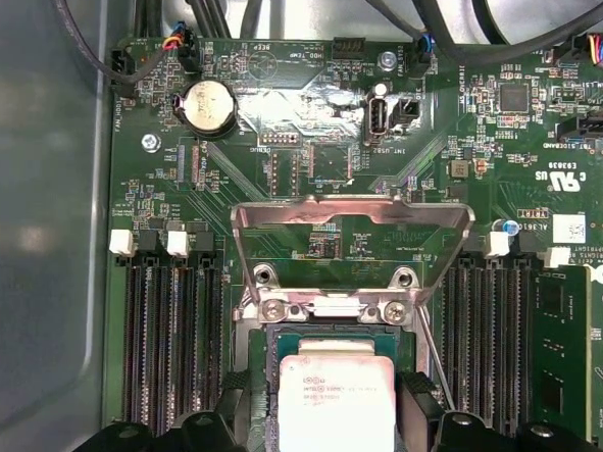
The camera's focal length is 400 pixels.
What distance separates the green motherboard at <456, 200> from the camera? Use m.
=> 0.162 m.
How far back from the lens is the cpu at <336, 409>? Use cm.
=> 14.9 cm.
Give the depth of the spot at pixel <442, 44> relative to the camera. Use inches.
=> 5.6 in.
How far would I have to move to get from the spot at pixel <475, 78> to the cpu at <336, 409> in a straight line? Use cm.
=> 14.3 cm.
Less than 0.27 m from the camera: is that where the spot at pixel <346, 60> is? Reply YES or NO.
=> YES.
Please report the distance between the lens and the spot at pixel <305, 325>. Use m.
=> 0.157 m.
